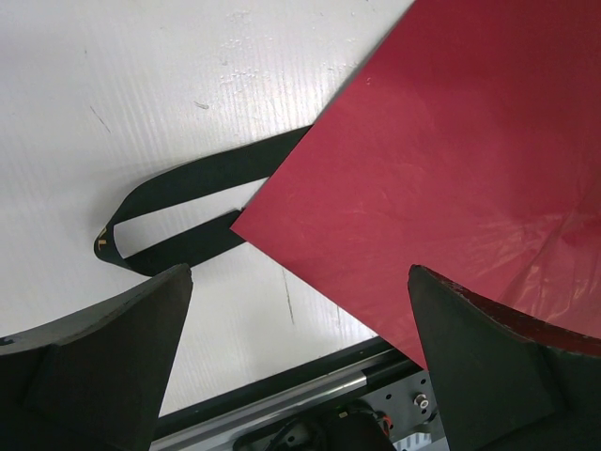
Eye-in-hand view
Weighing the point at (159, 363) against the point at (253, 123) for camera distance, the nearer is the point at (159, 363).
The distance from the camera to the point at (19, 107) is 19.3 cm.
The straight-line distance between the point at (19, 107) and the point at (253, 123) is 12.6 cm.
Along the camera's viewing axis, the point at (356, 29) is 24.4 cm out.
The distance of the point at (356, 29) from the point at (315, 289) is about 18.9 cm.
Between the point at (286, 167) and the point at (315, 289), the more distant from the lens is the point at (315, 289).
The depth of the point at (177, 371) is 27.1 cm.
